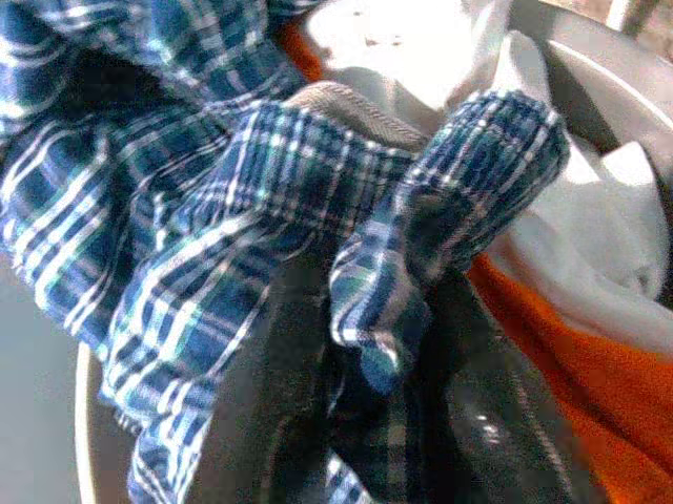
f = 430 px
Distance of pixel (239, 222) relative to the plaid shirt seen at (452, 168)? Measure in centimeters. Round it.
5
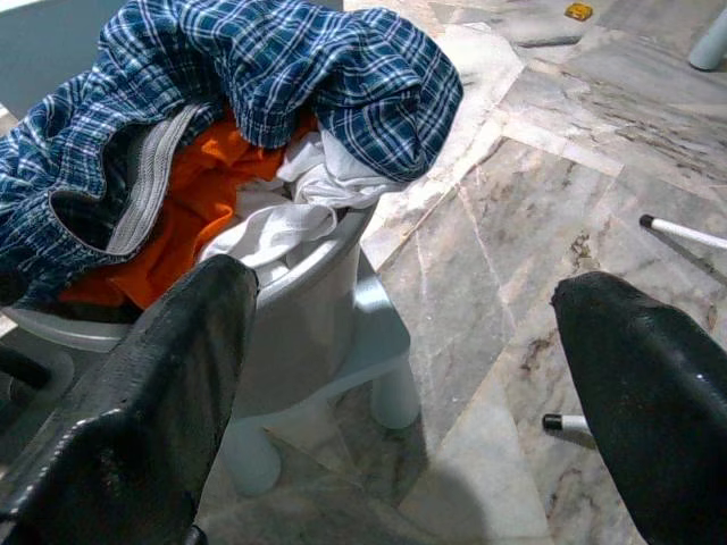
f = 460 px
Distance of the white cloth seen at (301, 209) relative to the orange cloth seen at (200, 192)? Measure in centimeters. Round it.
7
